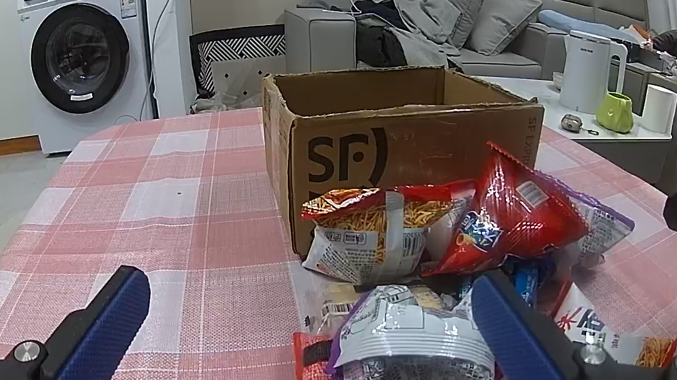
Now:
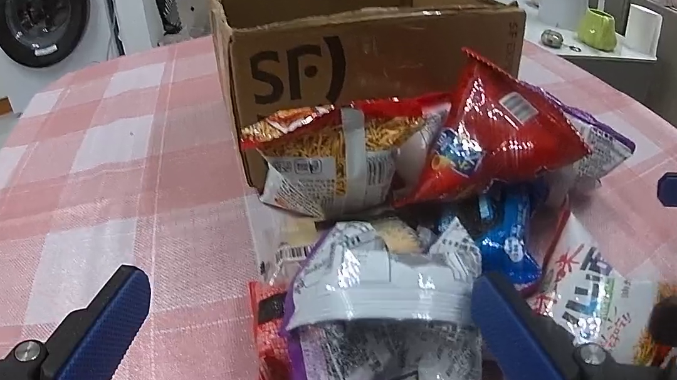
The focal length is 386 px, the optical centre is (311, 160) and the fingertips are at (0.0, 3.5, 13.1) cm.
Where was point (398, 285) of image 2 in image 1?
[429, 331]
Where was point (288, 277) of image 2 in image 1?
[333, 328]
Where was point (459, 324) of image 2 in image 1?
[476, 363]
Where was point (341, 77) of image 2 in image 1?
[383, 163]
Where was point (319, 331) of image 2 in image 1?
[363, 367]
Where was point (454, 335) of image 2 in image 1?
[471, 372]
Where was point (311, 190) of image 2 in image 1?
[355, 258]
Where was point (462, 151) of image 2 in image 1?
[482, 231]
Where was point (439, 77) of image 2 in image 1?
[465, 166]
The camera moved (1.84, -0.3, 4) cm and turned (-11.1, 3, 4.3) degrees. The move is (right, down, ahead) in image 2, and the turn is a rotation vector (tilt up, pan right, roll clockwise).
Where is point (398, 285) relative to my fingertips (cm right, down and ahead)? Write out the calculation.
Same point in image 1: (429, 331)
Lens distortion: too large to triangulate
Depth ≈ 13.4 cm
Right of the camera ≈ 3.2 cm
Down from the camera ≈ 4.6 cm
From the fingertips = (right, down, depth) - fingertips = (3.2, 4.6, 13.4) - (0.0, 3.5, 13.1) = (3.2, 1.1, 0.3) cm
Between the fingers? maybe
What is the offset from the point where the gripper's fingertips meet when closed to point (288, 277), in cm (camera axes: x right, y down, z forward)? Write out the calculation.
Same point in image 1: (333, 328)
Lens distortion: too large to triangulate
Depth ≈ 18.5 cm
Right of the camera ≈ -1.1 cm
Down from the camera ≈ 5.8 cm
From the fingertips = (right, down, depth) - fingertips = (-1.1, 5.8, 18.5) - (0.0, 3.5, 13.1) = (-1.1, 2.3, 5.4) cm
Between the fingers? no
